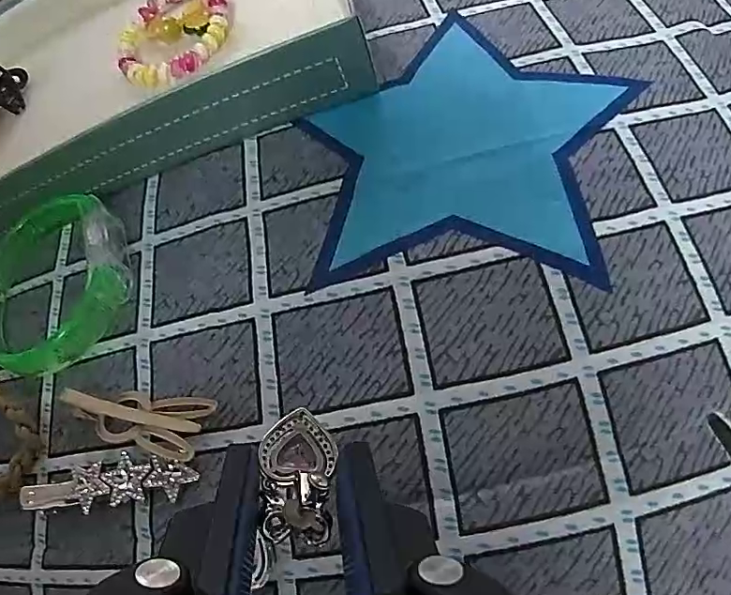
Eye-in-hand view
please estimate depth for the blue star seen at (457, 157)
(A) 19cm
(B) 5cm
(C) 12cm
(D) 7cm
A

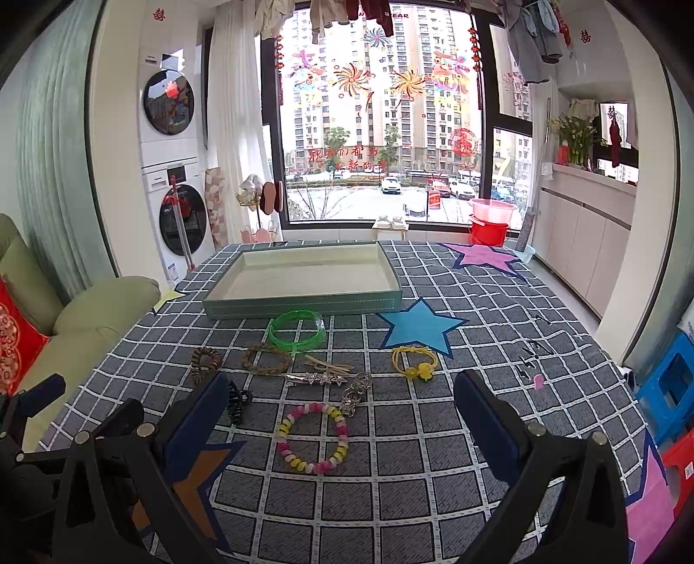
please estimate depth for the spot at (294, 215)
(A) 228cm
(B) 904cm
(C) 454cm
(D) 114cm
A

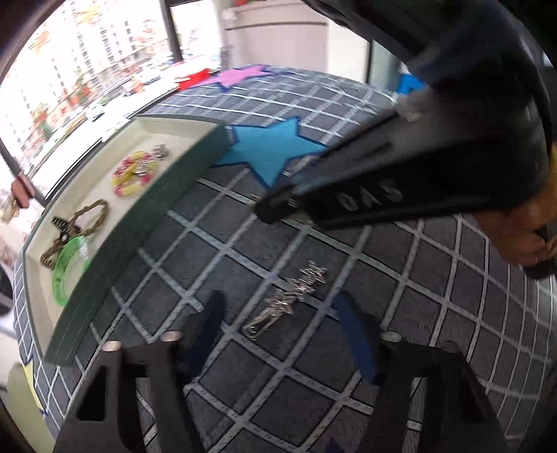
please estimate depth for the spot at (293, 123)
(A) 23cm
(B) 88cm
(C) 173cm
(D) 45cm
A

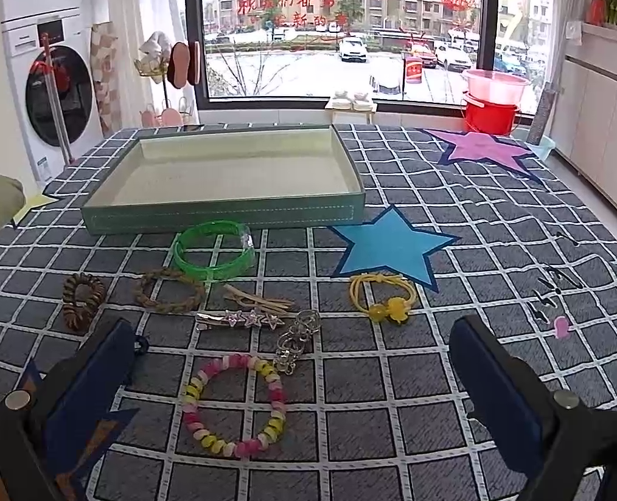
please estimate depth for the star hair clip seen at (240, 319)
(A) 55cm
(B) 26cm
B

